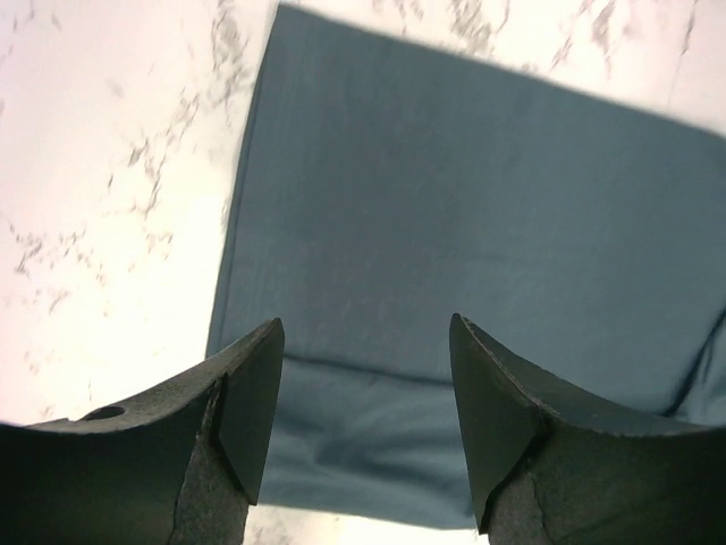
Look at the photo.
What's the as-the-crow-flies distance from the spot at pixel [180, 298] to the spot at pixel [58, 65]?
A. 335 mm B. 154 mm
B.
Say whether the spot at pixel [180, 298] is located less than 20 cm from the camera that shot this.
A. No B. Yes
A.
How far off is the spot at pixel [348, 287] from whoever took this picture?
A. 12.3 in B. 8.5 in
A.
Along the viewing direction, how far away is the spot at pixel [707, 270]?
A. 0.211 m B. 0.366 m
B.
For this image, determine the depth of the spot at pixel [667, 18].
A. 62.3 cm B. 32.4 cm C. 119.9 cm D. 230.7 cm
B.
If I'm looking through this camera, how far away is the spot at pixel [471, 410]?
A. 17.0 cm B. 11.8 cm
B.
